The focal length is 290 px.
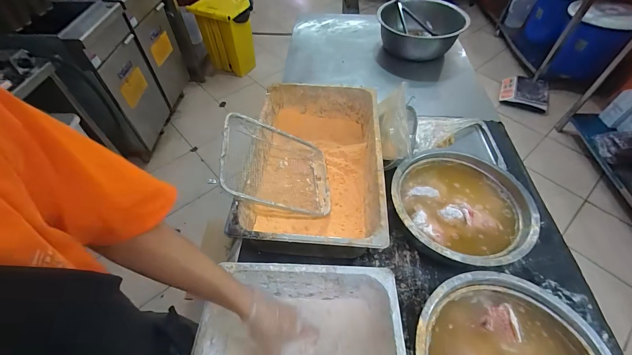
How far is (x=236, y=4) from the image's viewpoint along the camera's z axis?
2348mm

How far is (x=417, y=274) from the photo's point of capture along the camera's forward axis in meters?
0.663

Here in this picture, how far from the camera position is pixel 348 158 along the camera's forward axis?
0.843 m

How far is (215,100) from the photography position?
2356 mm

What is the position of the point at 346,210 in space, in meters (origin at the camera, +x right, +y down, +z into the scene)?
(0.081, 0.088, 0.753)

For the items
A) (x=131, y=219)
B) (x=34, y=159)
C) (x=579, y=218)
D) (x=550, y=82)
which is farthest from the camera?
(x=550, y=82)

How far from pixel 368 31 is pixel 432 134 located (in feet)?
2.385

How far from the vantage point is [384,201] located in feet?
2.048

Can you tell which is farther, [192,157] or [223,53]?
[223,53]

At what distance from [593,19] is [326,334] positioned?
106.93 inches

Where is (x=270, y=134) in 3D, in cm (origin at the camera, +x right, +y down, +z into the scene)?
(-12.7, -11.9, 78.7)

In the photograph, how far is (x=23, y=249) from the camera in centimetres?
20.3

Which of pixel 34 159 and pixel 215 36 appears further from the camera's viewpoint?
pixel 215 36

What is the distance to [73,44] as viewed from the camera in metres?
1.235

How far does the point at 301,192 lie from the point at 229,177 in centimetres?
20.0

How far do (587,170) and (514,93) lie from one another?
0.771 meters

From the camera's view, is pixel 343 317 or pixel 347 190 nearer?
pixel 343 317

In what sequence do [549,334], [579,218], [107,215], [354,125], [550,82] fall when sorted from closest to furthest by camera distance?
[107,215]
[549,334]
[354,125]
[579,218]
[550,82]

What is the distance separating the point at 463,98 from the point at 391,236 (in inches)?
41.38

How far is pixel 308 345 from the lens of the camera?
1.617 ft

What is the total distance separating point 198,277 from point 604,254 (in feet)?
6.798

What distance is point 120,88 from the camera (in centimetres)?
155.6

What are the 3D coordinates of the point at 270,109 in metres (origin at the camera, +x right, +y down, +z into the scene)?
(-0.131, -0.196, 0.816)
